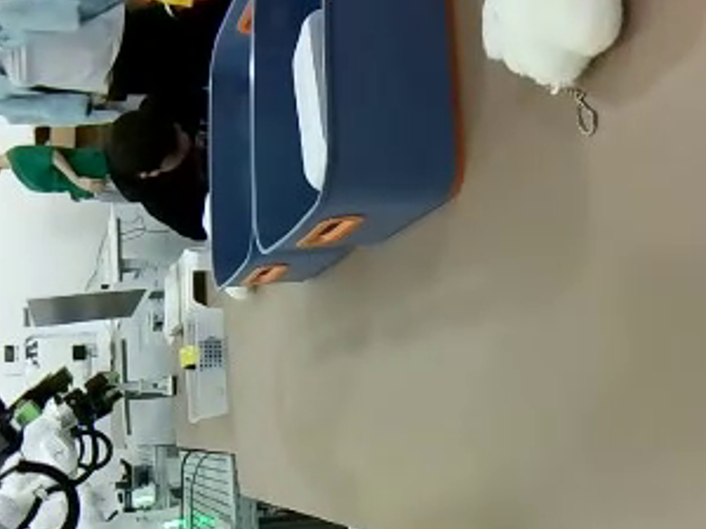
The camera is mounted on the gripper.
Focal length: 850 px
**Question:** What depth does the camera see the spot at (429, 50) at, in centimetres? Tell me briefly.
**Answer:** It's about 55.5 cm away.

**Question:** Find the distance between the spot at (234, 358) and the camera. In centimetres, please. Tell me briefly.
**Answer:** 119.7 cm from the camera.

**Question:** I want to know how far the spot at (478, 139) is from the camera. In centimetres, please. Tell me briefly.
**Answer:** About 53.2 cm.

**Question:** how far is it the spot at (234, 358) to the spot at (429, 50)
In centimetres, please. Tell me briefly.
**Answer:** Roughly 73.1 cm in a straight line.

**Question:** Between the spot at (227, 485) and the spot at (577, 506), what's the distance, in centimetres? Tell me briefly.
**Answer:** Roughly 181.9 cm.

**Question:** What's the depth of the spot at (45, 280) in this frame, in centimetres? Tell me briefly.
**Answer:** It's about 491.5 cm away.

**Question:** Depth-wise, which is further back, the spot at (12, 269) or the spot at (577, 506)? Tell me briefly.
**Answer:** The spot at (12, 269) is further.

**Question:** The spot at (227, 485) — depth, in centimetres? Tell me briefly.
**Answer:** Estimated at 212.5 cm.

